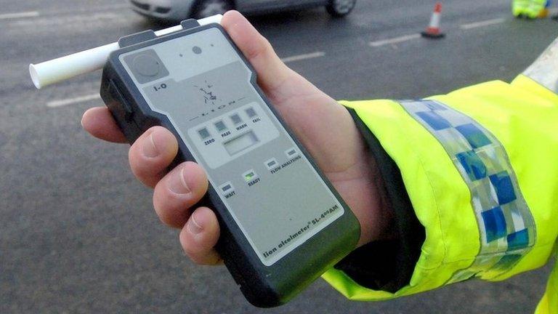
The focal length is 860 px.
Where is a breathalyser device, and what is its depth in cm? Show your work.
Position in the image: (232, 156)
Edges: (139, 34), (322, 272)
Size in the image = √((322 - 139)² + (272 - 34)²) = 300 px
True size ≈ 16.8 cm
Distance from the camera = focal length · true size / size in the image = 860 · 16.8 / 300 = 48.2 cm
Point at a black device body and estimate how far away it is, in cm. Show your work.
Position in the image: (231, 235)
Edges: (115, 52), (312, 281)
Size in the image = √((312 - 115)² + (281 - 52)²) = 302 px
True size ≈ 16.3 cm
Distance from the camera = focal length · true size / size in the image = 860 · 16.3 / 302 = 46.4 cm
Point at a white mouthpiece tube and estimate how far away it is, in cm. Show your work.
Position in the image: (87, 59)
Edges: (32, 78), (222, 16)
Size in the image = √((222 - 32)² + (78 - 16)²) = 200 px
True size ≈ 10.5 cm
Distance from the camera = focal length · true size / size in the image = 860 · 10.5 / 200 = 45.1 cm
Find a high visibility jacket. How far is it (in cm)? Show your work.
Position in the image: (463, 187)
Edges: (378, 299), (556, 39)
Size in the image = √((556 - 378)² + (299 - 39)²) = 315 px
True size ≈ 18.1 cm
Distance from the camera = focal length · true size / size in the image = 860 · 18.1 / 315 = 49.4 cm
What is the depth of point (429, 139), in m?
0.495
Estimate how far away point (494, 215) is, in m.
0.482
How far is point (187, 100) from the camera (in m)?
0.485
